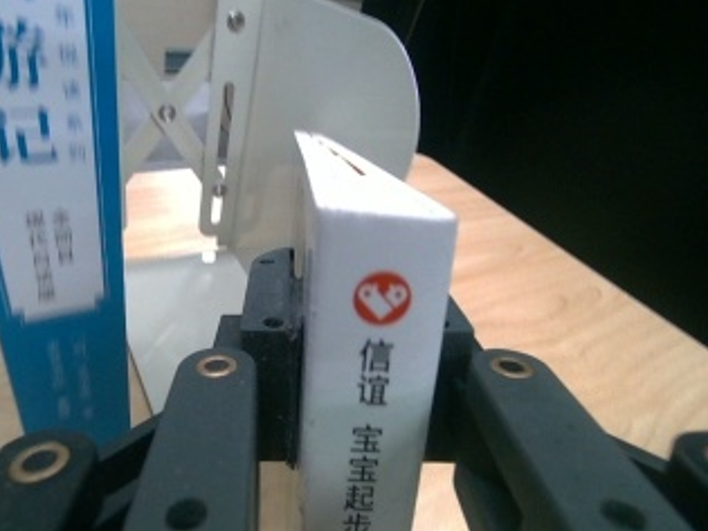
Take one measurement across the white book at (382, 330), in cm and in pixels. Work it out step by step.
Real size ≈ 2.0 cm
Endpoints: (304, 332), (442, 330)
Apparent size = sqrt((442 - 304)^2 + (332 - 330)^2) = 138 px
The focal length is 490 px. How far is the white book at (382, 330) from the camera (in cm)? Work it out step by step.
Distance = focal length * real size / apparent size = 490 * 2.0 / 138 = 7.1 cm
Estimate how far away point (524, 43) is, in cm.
120.5
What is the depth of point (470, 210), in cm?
45.7
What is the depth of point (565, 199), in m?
1.144
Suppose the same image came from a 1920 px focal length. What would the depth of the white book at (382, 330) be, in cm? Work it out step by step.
Distance = focal length * real size / apparent size = 1920 * 2.0 / 138 = 27.8 cm
